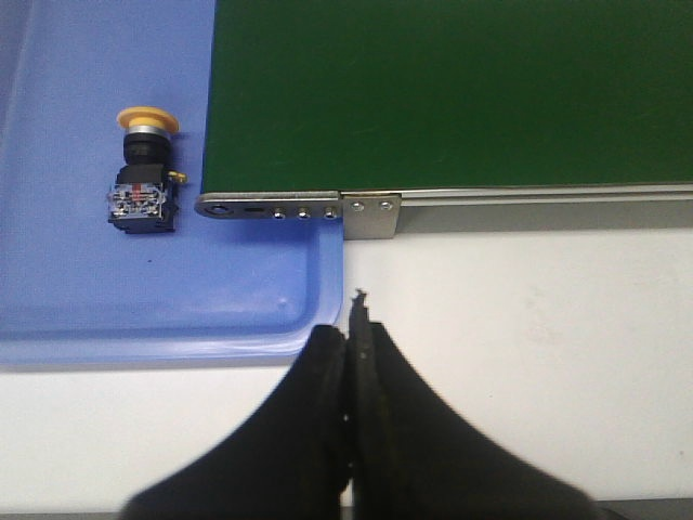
| direct distance the blue tray located at (99, 294)–point (388, 263) | 7.3 inches |
| point (132, 387) distance from viewpoint | 12.6 inches |
| the blue tray located at (99, 294) depth from viewpoint | 13.3 inches |
| depth reading for point (180, 94) | 15.2 inches |
| distance camera to point (213, 415) | 12.3 inches |
| farther item, point (35, 26) vs point (245, 386) | point (35, 26) |
| point (388, 263) camera depth | 13.6 inches |
| estimated depth of point (632, 410) | 12.3 inches |
